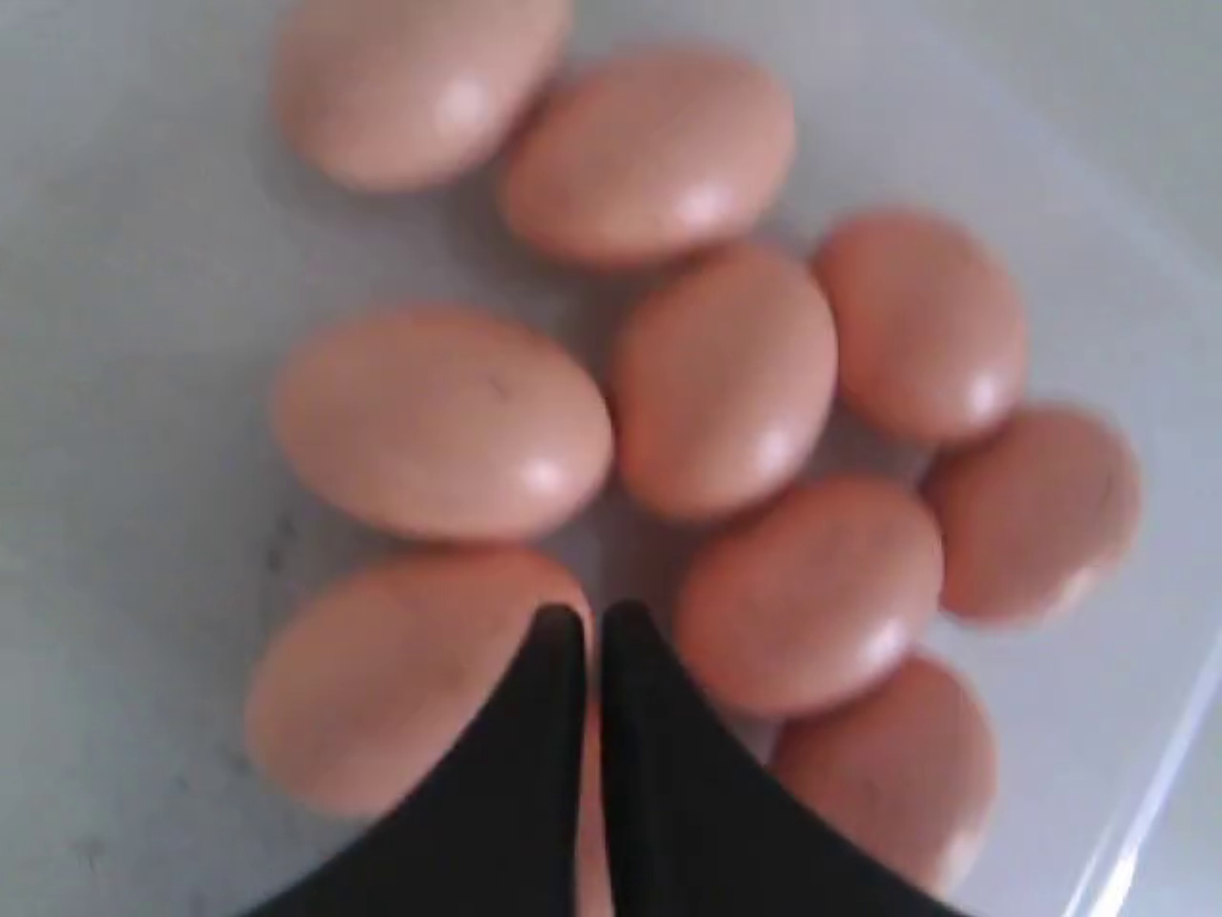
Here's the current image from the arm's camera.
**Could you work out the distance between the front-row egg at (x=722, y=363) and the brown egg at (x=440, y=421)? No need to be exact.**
That's roughly 2 in.

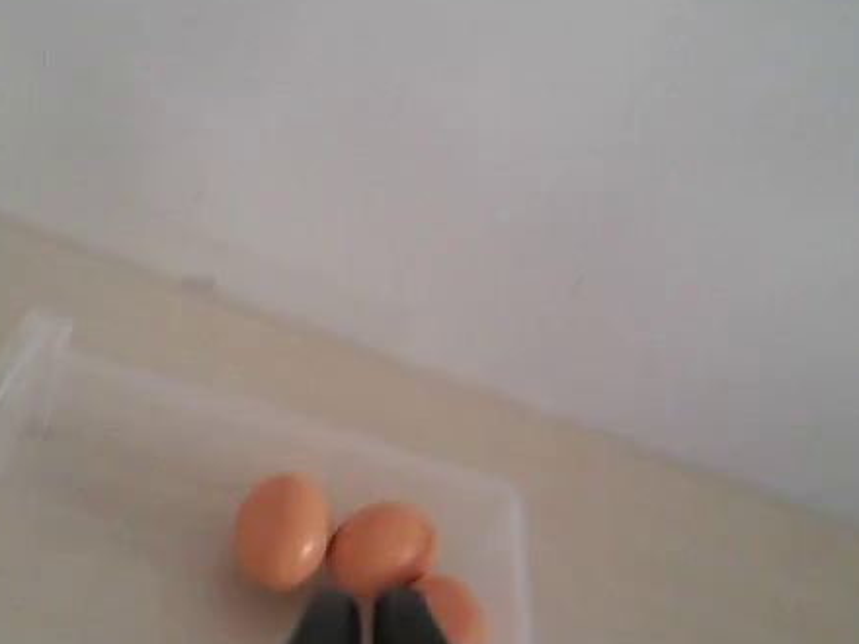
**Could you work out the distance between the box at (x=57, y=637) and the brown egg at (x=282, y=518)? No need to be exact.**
That's roughly 4 in.

